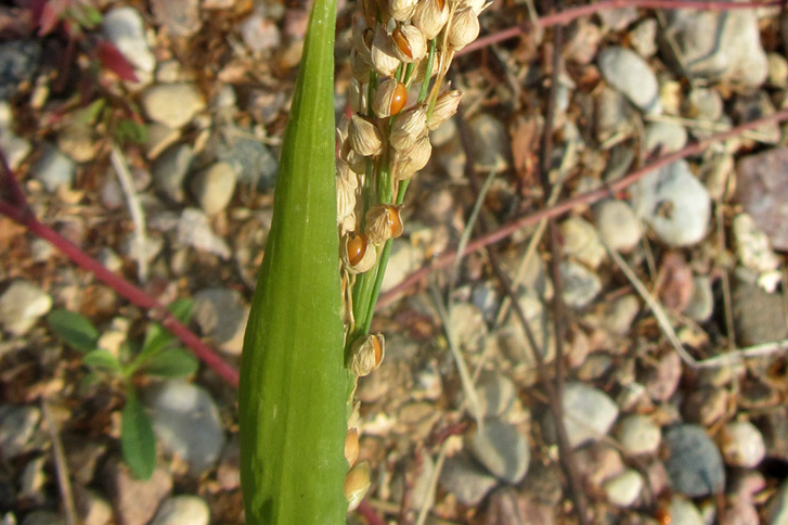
- What depth does the camera see the green leaf at pixel x=295, y=475 at?
1: 0.104 meters 2: 0.053 meters
- 1
- Camera-to-small green leaf at pixel x=138, y=436 range?
1: 0.152 meters 2: 0.079 meters 3: 0.021 meters 4: 0.041 meters
- 1
- Tell me the width of the small green leaf at pixel x=138, y=436 in the real world.
- 0.004 meters
